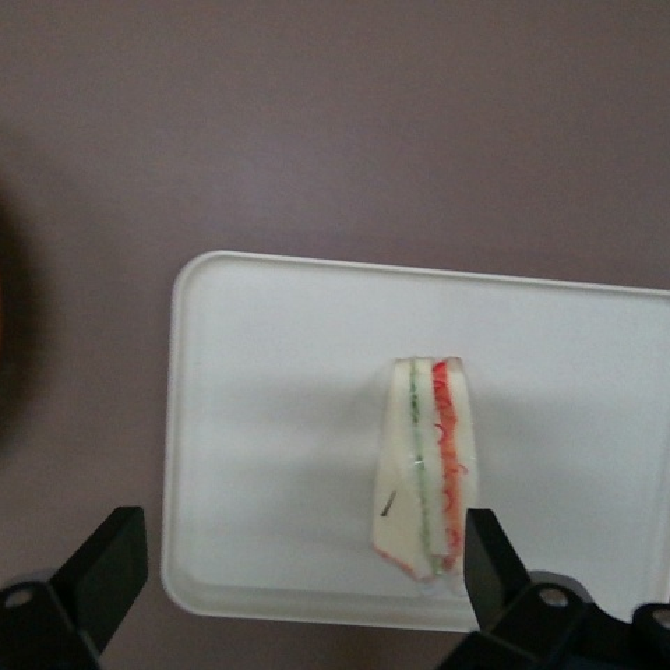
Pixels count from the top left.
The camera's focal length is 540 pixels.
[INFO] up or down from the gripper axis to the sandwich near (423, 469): Down
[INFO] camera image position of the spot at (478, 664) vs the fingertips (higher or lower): Lower
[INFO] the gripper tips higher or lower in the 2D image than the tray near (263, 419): Lower
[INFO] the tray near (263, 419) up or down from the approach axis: Down
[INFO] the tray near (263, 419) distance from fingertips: 23cm
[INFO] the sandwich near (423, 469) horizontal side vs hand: Right
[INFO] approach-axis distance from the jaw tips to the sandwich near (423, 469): 17cm
